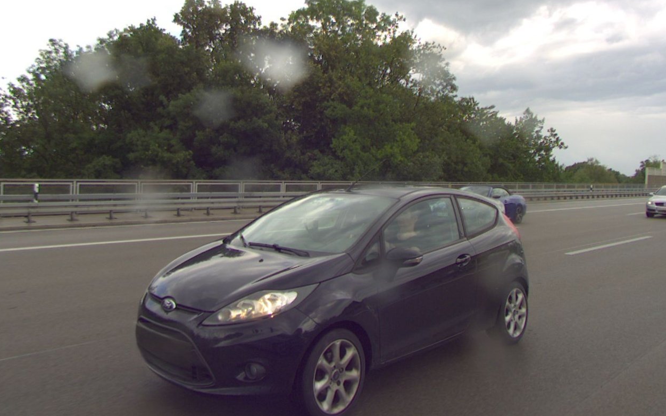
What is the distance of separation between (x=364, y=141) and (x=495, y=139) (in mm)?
14723

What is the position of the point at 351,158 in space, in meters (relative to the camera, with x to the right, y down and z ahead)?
(1.20, -3.30, 36.17)

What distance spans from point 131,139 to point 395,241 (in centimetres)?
3625

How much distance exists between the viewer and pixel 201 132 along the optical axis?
1503 inches

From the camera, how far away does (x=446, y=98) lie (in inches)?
1786

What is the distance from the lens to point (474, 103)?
1895 inches

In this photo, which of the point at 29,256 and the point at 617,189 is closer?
the point at 29,256

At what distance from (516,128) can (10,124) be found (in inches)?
1905

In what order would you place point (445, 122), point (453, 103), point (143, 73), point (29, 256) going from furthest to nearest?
point (445, 122)
point (453, 103)
point (143, 73)
point (29, 256)

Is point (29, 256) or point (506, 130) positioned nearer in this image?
point (29, 256)

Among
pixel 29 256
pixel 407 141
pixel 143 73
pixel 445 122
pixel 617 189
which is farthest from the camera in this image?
pixel 617 189

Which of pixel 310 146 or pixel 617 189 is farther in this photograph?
pixel 617 189

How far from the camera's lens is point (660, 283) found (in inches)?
331

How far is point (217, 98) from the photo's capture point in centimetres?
3900

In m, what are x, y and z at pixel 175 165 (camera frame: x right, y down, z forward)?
(-11.09, -2.87, 36.18)

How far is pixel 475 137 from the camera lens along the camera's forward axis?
158 ft

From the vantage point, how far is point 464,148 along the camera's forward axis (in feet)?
138

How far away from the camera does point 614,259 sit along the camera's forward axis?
10843 millimetres

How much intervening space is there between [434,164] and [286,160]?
10288 mm

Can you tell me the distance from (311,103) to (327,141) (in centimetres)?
319

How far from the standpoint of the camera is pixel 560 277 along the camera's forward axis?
886cm

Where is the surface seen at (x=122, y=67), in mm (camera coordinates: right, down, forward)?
(-18770, -12079, 44768)

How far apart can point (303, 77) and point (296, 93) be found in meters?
1.59
